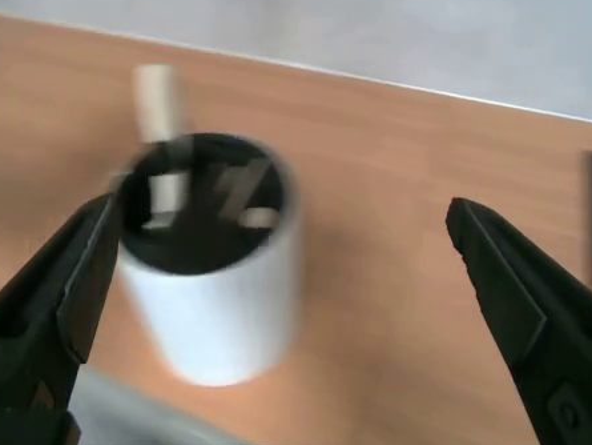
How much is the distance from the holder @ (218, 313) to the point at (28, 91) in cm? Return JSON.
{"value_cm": 71}
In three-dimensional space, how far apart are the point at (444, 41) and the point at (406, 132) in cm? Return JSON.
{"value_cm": 14}
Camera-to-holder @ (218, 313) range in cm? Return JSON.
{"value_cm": 32}
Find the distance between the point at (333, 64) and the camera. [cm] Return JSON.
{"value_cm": 73}
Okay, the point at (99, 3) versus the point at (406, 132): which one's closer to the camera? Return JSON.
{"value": "point at (406, 132)"}
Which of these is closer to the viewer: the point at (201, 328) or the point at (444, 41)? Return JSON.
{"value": "point at (201, 328)"}
